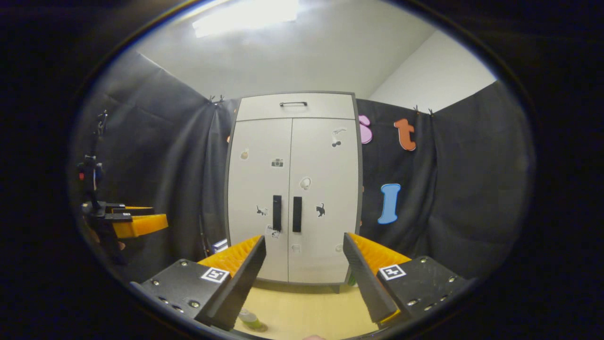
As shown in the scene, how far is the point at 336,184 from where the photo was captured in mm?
530

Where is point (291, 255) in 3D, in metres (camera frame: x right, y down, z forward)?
(-0.043, 0.358, 0.503)

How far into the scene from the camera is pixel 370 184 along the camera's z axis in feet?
2.923

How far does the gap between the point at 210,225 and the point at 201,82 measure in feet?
8.263

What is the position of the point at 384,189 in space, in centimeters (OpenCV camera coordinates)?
(53.7, 11.5, 88.6)

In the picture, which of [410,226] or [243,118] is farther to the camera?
[410,226]

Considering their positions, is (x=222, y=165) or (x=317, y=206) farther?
(x=222, y=165)

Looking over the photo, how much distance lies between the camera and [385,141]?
0.912 metres

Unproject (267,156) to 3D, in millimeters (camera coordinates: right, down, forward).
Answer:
(-131, -74, 549)

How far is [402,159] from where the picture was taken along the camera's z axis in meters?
0.899

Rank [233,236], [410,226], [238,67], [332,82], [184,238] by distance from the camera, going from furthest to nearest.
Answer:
1. [332,82]
2. [238,67]
3. [410,226]
4. [184,238]
5. [233,236]

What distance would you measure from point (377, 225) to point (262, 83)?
8.715ft

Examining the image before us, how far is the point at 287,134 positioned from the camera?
561 millimetres

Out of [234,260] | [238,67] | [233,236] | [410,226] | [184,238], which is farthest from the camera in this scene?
[238,67]

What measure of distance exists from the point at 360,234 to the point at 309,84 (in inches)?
98.95

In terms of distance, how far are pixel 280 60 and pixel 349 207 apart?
2257mm

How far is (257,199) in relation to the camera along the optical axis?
20.81 inches

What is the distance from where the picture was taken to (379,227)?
868mm

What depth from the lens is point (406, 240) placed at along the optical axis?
2.772ft

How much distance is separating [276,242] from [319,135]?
0.491 metres

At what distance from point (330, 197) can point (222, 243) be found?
611mm

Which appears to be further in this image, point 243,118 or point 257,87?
point 257,87

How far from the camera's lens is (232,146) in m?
0.558
